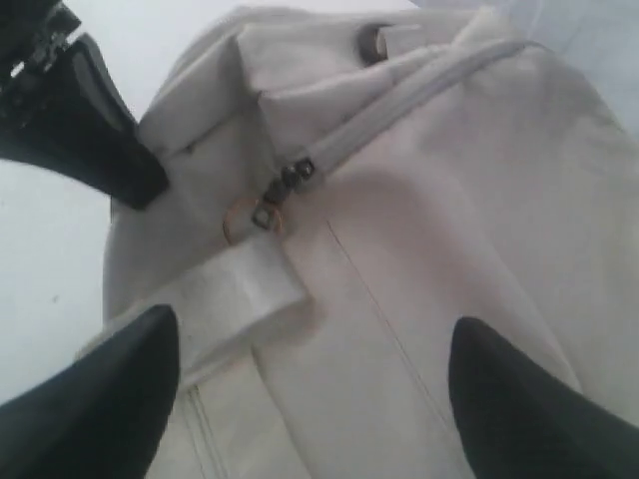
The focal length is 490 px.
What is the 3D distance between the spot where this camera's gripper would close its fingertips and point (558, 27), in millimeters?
615

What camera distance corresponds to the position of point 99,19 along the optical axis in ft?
1.790

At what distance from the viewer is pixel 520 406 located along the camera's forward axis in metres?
0.086

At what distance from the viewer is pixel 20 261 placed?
0.365 meters

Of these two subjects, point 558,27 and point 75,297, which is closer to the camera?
point 75,297

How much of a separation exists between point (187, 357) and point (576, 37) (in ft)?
1.889

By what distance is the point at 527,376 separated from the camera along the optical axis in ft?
0.296

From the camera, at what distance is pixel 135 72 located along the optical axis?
50.0cm

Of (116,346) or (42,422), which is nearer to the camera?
(42,422)

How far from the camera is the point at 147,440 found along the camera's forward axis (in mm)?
101

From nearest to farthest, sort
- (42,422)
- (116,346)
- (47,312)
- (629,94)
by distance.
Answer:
1. (42,422)
2. (116,346)
3. (47,312)
4. (629,94)

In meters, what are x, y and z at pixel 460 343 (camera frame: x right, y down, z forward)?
(0.033, 0.029, 0.114)

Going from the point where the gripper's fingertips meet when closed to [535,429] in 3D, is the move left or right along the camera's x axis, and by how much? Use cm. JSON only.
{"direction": "right", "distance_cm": 3.6}

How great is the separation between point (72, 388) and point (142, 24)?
55.1 cm

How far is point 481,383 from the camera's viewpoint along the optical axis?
101mm

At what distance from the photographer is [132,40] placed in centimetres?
53.1

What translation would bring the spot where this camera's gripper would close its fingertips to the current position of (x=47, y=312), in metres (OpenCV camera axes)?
(-0.187, 0.034, 0.223)

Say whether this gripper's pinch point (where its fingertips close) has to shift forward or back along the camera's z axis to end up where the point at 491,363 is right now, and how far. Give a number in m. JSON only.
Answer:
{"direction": "back", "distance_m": 0.023}

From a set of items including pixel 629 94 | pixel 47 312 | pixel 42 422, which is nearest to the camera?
pixel 42 422

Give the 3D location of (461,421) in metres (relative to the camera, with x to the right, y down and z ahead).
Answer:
(0.032, 0.046, 0.113)

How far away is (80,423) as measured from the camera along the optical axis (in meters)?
0.071

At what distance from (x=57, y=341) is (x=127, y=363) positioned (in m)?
0.285

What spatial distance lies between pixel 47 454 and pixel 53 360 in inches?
11.94

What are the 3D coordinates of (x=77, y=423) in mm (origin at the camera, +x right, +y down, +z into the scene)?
(-34, 29, 71)

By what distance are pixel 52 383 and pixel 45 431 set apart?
0.014 metres

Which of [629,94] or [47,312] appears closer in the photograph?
[47,312]
